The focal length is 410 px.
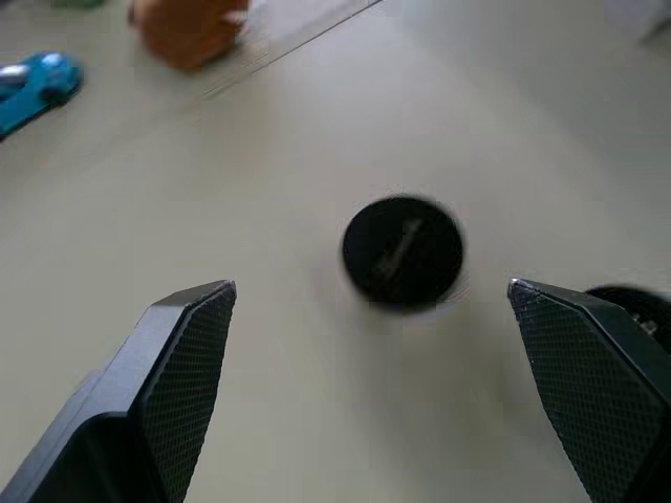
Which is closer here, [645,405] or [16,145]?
[645,405]

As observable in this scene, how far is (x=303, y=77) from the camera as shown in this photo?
268 millimetres

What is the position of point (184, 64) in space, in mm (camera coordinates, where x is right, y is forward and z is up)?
(-105, 287, 129)

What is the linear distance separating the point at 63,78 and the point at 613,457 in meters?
0.389

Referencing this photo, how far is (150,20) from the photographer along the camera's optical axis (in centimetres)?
27.8

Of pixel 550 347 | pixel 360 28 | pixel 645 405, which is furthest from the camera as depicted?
pixel 360 28

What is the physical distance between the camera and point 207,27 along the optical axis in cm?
26.8

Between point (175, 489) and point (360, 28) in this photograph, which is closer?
point (175, 489)

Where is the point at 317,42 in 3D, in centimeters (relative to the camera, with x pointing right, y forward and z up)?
(-1.1, 27.8, 14.0)

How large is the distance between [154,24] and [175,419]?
0.297 metres

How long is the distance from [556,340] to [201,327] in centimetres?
7.0

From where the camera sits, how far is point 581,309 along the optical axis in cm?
7.5

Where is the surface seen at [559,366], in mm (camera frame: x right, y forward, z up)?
(45, 81, -23)

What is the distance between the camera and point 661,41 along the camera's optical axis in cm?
20.6

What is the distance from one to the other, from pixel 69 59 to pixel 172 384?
14.01 inches

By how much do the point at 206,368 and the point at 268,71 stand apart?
0.246 metres

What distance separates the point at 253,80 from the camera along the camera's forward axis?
27.9cm

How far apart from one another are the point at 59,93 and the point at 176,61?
0.103 m

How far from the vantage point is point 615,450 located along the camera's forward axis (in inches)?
2.54

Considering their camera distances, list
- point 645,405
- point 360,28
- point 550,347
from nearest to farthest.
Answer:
point 645,405
point 550,347
point 360,28

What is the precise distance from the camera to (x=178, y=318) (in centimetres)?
7.2

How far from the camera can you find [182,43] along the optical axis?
0.277 metres

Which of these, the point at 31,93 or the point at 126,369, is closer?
the point at 126,369
